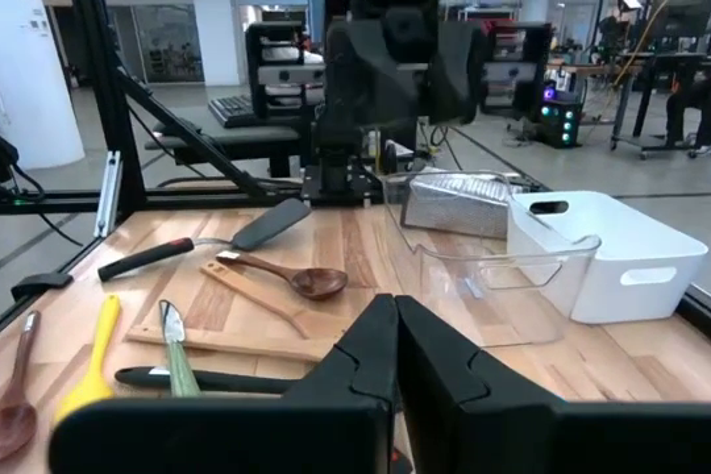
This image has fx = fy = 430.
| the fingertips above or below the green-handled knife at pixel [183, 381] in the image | above |
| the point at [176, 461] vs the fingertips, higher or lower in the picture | lower |
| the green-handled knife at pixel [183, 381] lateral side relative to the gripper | left |
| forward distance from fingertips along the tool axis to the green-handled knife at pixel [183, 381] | 17.8 centimetres |
